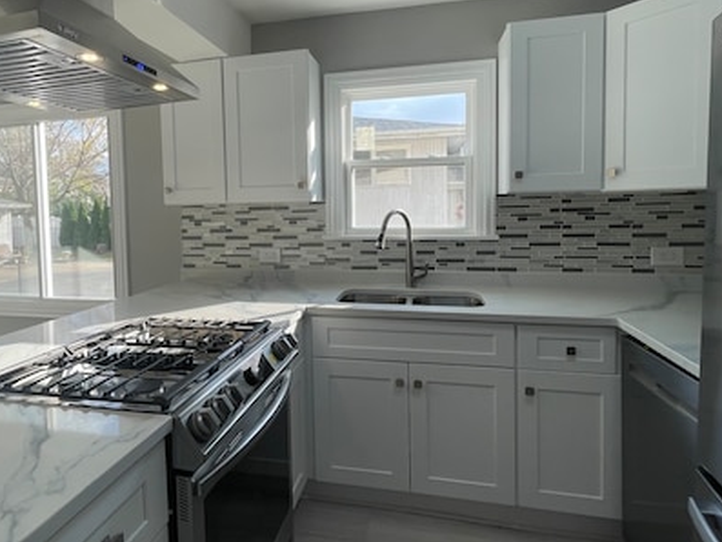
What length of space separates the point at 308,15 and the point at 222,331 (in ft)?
6.38

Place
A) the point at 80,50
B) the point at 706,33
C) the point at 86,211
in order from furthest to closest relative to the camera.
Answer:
1. the point at 86,211
2. the point at 706,33
3. the point at 80,50

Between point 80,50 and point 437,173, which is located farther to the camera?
point 437,173

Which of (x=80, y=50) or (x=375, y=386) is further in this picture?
(x=375, y=386)

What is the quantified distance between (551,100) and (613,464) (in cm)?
154

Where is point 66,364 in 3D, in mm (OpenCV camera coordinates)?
(-818, 258, 1273)

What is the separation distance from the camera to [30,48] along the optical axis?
1.06m

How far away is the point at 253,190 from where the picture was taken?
97.8 inches

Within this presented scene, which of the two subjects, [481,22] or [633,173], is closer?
[633,173]

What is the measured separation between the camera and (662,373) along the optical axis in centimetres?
171

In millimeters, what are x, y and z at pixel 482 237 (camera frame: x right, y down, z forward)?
(625, -194, 2700)

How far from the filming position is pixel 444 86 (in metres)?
2.69

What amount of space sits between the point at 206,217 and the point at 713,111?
7.90ft

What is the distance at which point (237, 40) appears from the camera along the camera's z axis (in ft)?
8.19

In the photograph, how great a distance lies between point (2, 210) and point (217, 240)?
166 centimetres

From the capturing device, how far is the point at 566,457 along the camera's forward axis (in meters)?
2.14

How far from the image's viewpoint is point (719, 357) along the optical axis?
1.14 metres

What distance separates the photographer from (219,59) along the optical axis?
2393mm

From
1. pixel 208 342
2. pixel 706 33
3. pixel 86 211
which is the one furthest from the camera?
pixel 86 211

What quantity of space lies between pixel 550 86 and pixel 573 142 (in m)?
0.28

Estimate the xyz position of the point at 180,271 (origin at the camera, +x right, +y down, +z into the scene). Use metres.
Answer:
(-1.13, 0.00, 2.90)

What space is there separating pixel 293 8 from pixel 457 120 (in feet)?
3.58

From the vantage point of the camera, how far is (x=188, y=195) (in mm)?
2533
